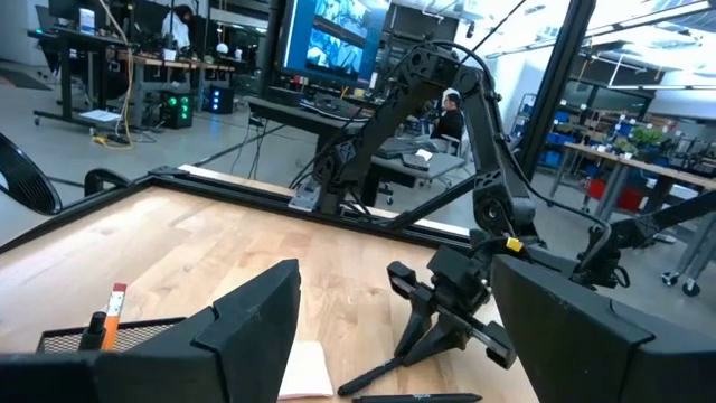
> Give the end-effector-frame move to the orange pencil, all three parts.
left by 15.5 cm, down by 7.2 cm, forward by 8.2 cm
